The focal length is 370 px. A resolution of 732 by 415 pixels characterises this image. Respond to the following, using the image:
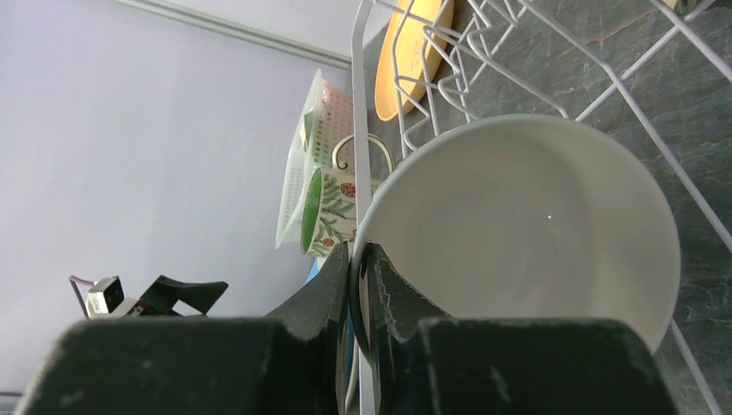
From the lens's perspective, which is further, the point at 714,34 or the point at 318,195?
the point at 318,195

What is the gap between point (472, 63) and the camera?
14.05 inches

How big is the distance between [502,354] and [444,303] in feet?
0.449

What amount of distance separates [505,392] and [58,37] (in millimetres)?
1142

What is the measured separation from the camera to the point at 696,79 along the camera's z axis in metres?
0.166

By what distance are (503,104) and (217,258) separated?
876mm

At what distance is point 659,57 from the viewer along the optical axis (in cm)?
18.4

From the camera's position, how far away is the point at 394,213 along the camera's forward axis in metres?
0.146

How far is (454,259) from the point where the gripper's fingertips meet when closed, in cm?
4.3

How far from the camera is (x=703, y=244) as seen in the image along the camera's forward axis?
15.3cm

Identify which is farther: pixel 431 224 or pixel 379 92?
pixel 379 92

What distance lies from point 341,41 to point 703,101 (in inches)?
33.67

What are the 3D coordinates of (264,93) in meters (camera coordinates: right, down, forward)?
(-0.260, -0.300, 0.971)

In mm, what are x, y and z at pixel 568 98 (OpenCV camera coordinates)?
(130, -70, 235)

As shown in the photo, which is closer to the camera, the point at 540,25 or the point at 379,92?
the point at 540,25

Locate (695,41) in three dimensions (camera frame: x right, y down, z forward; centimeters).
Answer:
(13.9, -7.0, 15.5)

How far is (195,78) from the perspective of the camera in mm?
922

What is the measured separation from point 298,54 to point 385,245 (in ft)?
3.094

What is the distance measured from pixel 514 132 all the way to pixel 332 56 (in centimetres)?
94.1

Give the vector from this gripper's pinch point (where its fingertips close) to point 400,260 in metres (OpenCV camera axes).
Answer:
(0.016, 0.005, 0.005)

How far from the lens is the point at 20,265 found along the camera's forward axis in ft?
2.838

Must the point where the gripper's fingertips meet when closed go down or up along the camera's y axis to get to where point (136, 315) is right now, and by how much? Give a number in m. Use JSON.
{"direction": "down", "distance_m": 0.146}

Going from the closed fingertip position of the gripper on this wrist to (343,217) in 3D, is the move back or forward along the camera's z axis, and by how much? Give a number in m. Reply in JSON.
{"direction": "forward", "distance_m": 0.245}

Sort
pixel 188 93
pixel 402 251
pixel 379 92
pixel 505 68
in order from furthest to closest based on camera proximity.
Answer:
pixel 188 93
pixel 379 92
pixel 505 68
pixel 402 251

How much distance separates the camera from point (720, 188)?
0.151 m

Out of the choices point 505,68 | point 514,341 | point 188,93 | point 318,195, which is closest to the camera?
point 514,341

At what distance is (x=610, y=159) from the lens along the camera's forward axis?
0.436 ft
